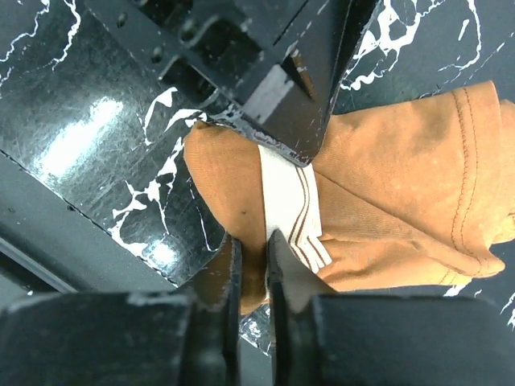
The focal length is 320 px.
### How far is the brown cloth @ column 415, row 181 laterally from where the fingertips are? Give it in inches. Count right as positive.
+2.9

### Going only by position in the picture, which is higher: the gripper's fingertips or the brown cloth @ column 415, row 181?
the brown cloth @ column 415, row 181

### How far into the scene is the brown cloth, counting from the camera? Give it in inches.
5.8

